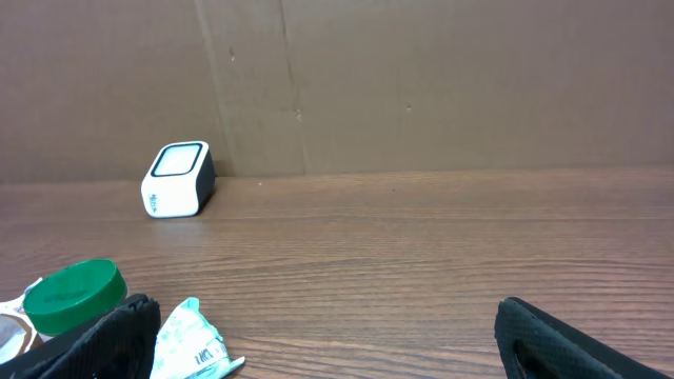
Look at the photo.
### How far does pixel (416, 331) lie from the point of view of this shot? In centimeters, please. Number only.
30.8

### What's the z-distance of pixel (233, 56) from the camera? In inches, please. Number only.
23.1

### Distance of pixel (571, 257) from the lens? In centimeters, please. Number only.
37.5

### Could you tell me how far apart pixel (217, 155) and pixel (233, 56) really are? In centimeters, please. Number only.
19.4

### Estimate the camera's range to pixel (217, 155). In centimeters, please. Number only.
67.7

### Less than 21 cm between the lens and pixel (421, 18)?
No

